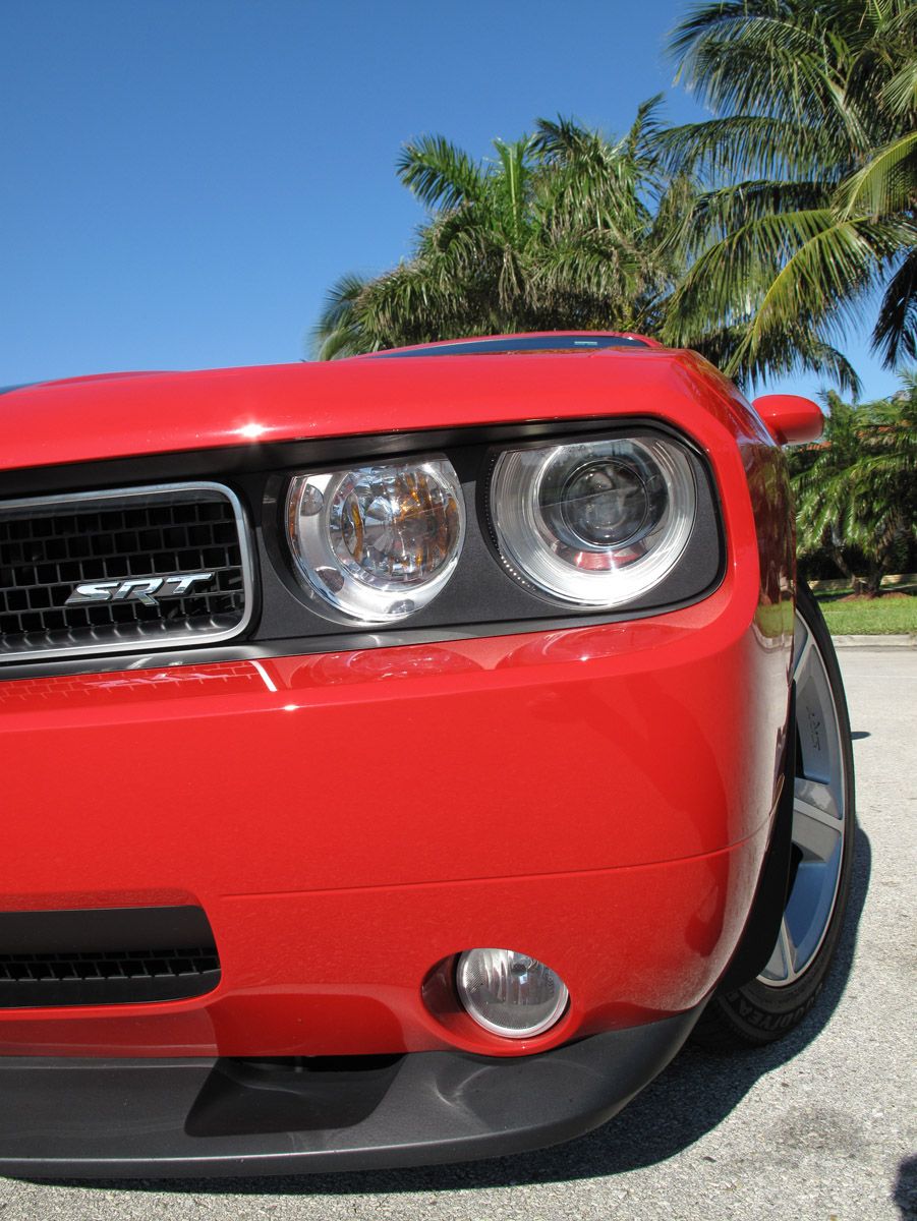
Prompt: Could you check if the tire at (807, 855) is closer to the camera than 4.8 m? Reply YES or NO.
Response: YES

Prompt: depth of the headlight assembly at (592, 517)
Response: Its depth is about 1.66 m.

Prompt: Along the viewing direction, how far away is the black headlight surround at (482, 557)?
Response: Depth: 1.65 m.

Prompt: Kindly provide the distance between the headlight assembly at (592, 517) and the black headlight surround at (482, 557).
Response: Around 0.12 m.

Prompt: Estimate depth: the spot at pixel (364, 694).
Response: I'd say 1.55 m.

